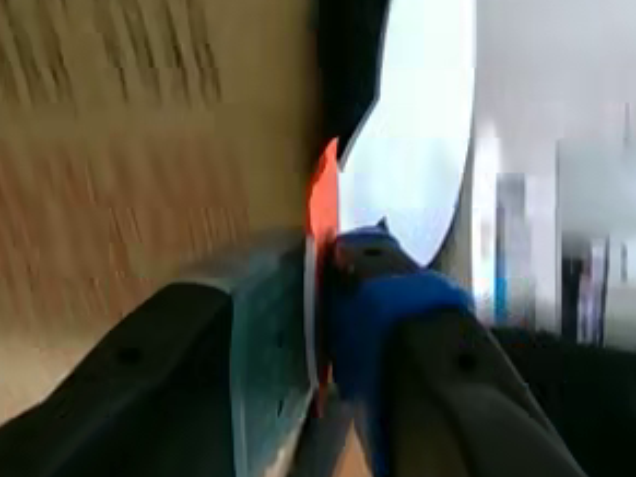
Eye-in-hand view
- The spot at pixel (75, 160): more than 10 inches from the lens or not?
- no
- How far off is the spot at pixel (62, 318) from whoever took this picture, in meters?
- around 0.175 meters
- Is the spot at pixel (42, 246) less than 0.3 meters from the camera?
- yes
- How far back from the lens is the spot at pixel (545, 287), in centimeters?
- around 254.2 centimeters
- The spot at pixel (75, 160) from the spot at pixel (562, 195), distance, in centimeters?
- around 259.6 centimeters
